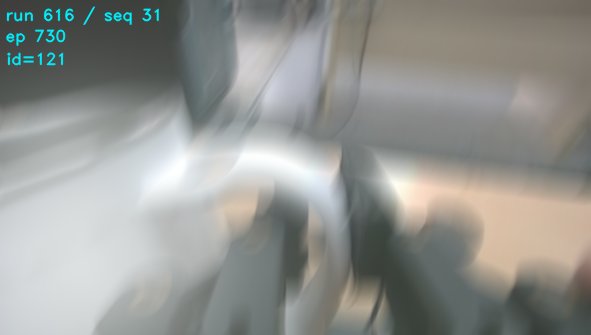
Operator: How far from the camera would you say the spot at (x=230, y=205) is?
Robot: 0.29 m
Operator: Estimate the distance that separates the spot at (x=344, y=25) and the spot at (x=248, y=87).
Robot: 0.88 m
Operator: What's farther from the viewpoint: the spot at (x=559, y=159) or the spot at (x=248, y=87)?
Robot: the spot at (x=248, y=87)
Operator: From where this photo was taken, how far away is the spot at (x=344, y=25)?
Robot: 1.31 m
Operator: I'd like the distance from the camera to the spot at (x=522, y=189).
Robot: 0.32 m
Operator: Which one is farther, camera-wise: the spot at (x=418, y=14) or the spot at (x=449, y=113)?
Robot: the spot at (x=449, y=113)
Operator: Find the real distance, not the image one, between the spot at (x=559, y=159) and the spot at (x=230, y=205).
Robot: 1.83 m
